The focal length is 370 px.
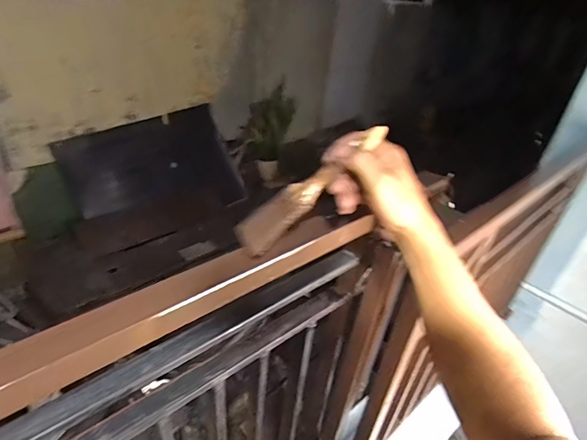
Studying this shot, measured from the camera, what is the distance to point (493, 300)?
5.138ft

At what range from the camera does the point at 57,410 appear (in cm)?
39.5

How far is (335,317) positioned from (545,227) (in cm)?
92.4

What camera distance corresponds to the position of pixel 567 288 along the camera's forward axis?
1413 millimetres

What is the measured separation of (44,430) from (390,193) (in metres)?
0.430

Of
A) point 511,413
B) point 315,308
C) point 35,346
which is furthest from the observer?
point 315,308

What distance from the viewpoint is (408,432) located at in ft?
3.149

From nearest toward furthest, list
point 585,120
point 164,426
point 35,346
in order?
point 35,346 < point 585,120 < point 164,426

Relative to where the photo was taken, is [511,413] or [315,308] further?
[315,308]

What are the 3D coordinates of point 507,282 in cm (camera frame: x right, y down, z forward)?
(85.5, 24.8, 149.2)

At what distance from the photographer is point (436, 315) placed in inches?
14.76

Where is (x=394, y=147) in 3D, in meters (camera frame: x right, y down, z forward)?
(0.103, -0.074, 0.381)

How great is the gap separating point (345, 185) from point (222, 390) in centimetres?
37.5

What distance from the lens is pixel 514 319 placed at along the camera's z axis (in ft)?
5.269

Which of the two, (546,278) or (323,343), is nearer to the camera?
(323,343)

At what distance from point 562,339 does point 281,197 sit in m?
1.644

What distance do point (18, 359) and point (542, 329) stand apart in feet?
5.865

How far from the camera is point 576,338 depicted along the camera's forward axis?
1468mm

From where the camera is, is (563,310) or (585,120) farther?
(563,310)

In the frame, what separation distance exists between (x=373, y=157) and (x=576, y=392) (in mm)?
1859

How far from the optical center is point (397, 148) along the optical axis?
1.261ft

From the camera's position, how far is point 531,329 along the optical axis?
1593 millimetres

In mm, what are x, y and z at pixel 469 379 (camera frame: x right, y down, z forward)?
(170, 154, 362)
